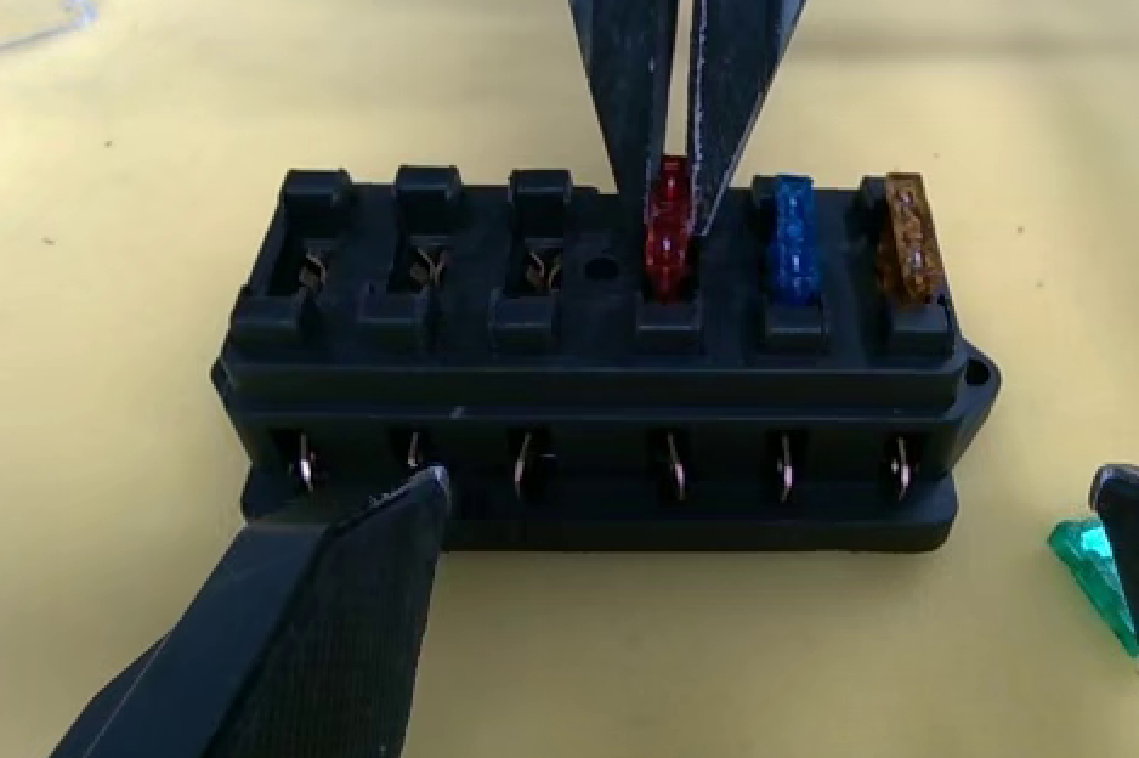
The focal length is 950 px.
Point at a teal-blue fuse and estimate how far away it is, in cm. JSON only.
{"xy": [792, 249], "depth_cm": 11.9}
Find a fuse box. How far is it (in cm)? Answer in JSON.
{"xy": [625, 382], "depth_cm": 11.3}
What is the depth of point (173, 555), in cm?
12.5
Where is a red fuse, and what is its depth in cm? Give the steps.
Pixel: (669, 217)
Edge pixels: (664, 300), (672, 157)
Apparent span = √((672 − 664)² + (300 − 157)²) = 143 px
True span ≈ 1.8 cm
Distance from the camera = focal length × true span ÷ apparent span = 950 × 1.8 ÷ 143 = 12.0 cm
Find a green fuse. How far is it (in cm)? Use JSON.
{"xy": [1079, 540], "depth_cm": 12.1}
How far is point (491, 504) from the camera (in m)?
0.121
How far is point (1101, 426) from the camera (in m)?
0.138
